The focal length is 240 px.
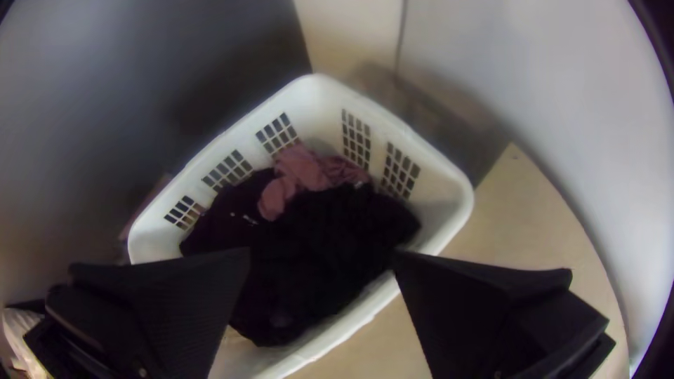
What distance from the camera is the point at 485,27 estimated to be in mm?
302

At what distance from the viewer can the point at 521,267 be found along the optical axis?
10.00 inches

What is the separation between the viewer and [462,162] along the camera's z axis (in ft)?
2.10

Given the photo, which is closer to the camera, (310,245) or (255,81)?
(310,245)

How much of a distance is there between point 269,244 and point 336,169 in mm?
230

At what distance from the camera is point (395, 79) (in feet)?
2.25

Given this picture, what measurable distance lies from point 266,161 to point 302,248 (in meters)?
0.22

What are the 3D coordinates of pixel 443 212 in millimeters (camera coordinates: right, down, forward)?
(196, 29, 349)

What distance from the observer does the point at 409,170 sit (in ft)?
1.31

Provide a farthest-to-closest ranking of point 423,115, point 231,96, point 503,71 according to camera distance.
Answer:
point 231,96
point 423,115
point 503,71

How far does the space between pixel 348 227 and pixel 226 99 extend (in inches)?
35.59

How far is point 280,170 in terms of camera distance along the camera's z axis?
52.8cm

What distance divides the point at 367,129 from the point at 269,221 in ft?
0.93

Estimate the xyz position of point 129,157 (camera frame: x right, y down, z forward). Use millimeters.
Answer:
(-862, -165, 838)

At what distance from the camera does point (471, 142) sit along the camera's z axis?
0.56 m

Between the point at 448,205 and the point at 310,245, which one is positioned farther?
the point at 310,245

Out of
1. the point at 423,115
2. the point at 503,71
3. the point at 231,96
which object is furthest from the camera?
the point at 231,96

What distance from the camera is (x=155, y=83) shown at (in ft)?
2.37

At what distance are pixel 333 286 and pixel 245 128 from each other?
0.34m

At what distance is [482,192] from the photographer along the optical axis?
30.9cm

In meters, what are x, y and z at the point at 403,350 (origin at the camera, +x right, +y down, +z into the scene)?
(0.107, 0.201, 0.251)

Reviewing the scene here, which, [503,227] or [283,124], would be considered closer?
[503,227]

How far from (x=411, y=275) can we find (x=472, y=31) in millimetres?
521
